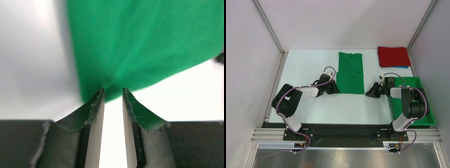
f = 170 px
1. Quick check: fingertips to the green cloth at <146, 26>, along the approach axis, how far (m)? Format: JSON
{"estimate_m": 0.046}
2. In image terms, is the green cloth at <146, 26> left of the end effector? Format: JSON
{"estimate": false}
